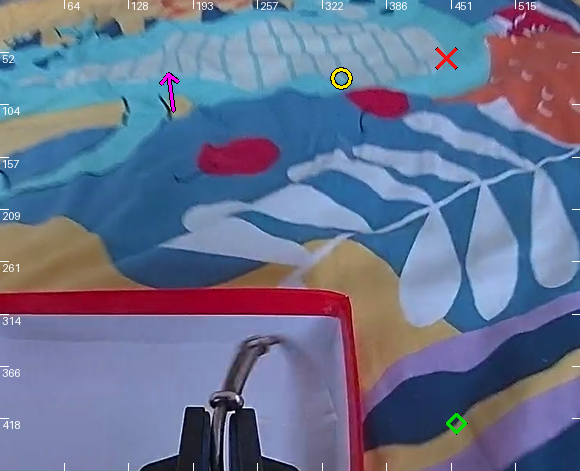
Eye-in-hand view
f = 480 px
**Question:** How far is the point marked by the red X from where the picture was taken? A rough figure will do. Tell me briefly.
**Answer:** Close to 49 centimetres.

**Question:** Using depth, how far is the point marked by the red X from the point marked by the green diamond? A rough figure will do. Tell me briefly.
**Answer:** Roughly 41 centimetres in a straight line.

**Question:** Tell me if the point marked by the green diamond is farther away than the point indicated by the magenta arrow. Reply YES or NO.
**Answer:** NO

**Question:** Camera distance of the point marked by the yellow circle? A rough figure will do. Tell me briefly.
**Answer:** Somewhere near 45 centimetres.

